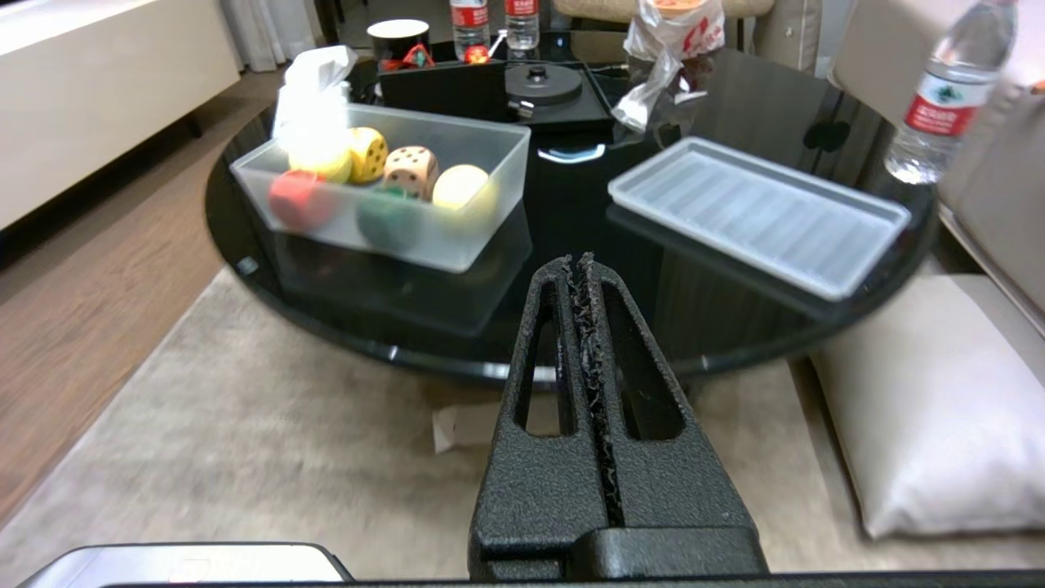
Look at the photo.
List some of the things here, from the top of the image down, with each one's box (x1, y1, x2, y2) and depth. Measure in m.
1. plastic water bottle: [885, 0, 1017, 184], 0.540 m
2. black cup: [367, 20, 433, 71], 0.755 m
3. translucent plastic box: [230, 104, 530, 273], 0.486 m
4. yellow dice: [349, 127, 389, 184], 0.608 m
5. yellow ball: [288, 133, 353, 183], 0.567 m
6. translucent plastic tray: [609, 138, 910, 301], 0.540 m
7. wooden dice: [383, 146, 439, 202], 0.566 m
8. yellow ball: [432, 165, 490, 210], 0.515 m
9. red block: [269, 170, 336, 232], 0.516 m
10. white cushion: [814, 276, 1045, 537], 0.729 m

